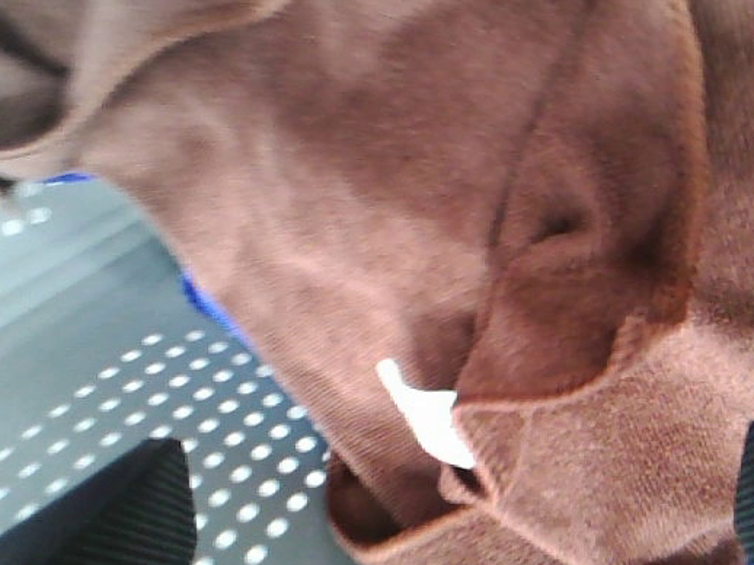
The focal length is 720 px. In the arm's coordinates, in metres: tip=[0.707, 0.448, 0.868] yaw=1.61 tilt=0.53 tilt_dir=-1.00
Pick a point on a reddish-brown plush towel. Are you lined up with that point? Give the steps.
Reddish-brown plush towel: pixel (476, 238)
Going straight down, the gripper lands at: (513, 392)
Gap right in the picture ≈ -0.024 m
Gap up in the picture ≈ 0.010 m
Picture right, in the arm's axes = (cos(yaw), sin(yaw)) = (cos(1.61), sin(1.61)) = (-0.039, 0.999)
Picture up, in the arm's axes = (-sin(yaw), cos(yaw)) = (-0.999, -0.039)
Move = gap right * picture right + gap up * picture up = -0.024 * (-0.039, 0.999) + 0.010 * (-0.999, -0.039) = (-0.009, -0.024) m
Target = tip + move = (0.707, 0.448) + (-0.009, -0.024) = (0.698, 0.424) m
Length of the move = sqrt((-0.009)^2 + (-0.024)^2) = 0.026 m
Lined up (within 0.02 m)? 0.026 >= 0.02, so no
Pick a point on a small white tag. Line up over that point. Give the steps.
Small white tag: pixel (425, 412)
Going straight down, the gripper lands at: (513, 392)
Gap right in the picture ≈ -0.024 m
Gap up in the picture ≈ -0.024 m
Picture right, in the arm's axes = (cos(yaw), sin(yaw)) = (cos(1.61), sin(1.61)) = (-0.039, 0.999)
Picture up, in the arm's axes = (-sin(yaw), cos(yaw)) = (-0.999, -0.039)
Move = gap right * picture right + gap up * picture up = -0.024 * (-0.039, 0.999) + (-0.024) * (-0.999, -0.039) = (0.025, -0.023) m
Target = tip + move = (0.707, 0.448) + (0.025, -0.023) = (0.732, 0.425) m
Length of the move = sqrt(0.025^2 + (-0.023)^2) = 0.034 m
Lined up already (within 0.02 m)? 0.034 >= 0.02, so no
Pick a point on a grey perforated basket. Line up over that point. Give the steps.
Grey perforated basket: pixel (254, 475)
Going straight down, the gripper lands at: (513, 392)
Gap right in the picture ≈ -0.087 m
Gap up in the picture ≈ -0.085 m
Picture right, in the arm's axes = (cos(yaw), sin(yaw)) = (cos(1.61), sin(1.61)) = (-0.039, 0.999)
Picture up, in the arm's axes = (-sin(yaw), cos(yaw)) = (-0.999, -0.039)
Move = gap right * picture right + gap up * picture up = -0.087 * (-0.039, 0.999) + (-0.085) * (-0.999, -0.039) = (0.088, -0.084) m
Target = tip + move = (0.707, 0.448) + (0.088, -0.084) = (0.795, 0.364) m
Length of the move = sqrt(0.088^2 + (-0.084)^2) = 0.122 m
Lined up already (within 0.02 m)? 0.122 >= 0.02, so no
